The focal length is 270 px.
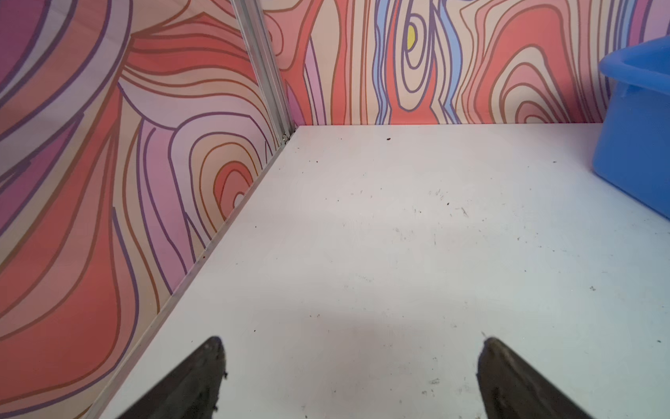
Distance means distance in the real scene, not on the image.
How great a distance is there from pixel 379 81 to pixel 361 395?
0.455 metres

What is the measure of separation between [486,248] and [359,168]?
211 mm

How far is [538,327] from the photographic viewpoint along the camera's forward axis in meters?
0.218

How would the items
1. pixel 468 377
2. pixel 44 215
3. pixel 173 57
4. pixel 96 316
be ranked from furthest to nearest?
pixel 173 57
pixel 96 316
pixel 44 215
pixel 468 377

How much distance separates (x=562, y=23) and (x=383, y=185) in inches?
13.58

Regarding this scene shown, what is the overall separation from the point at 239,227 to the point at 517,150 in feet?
1.381

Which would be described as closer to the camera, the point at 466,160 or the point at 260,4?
the point at 466,160

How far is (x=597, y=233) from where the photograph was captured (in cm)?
26.5

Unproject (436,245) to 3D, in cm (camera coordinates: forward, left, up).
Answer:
(29.5, -11.5, -3.7)

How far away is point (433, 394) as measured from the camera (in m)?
0.203

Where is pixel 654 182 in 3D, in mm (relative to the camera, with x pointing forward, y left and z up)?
(253, -331, 27)

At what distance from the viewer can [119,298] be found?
29.3 centimetres

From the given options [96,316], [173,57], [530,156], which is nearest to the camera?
[96,316]

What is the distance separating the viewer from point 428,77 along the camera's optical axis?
455 mm

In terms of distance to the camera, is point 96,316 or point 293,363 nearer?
point 293,363

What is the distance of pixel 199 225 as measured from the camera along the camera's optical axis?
395 millimetres

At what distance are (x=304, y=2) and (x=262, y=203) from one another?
1.044 feet

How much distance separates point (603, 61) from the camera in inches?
10.12

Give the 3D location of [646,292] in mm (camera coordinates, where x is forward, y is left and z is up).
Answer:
(218, -274, -68)

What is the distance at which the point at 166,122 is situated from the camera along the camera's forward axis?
33.3 cm

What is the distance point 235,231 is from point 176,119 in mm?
151

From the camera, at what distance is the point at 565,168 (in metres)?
0.336

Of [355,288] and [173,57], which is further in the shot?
[173,57]
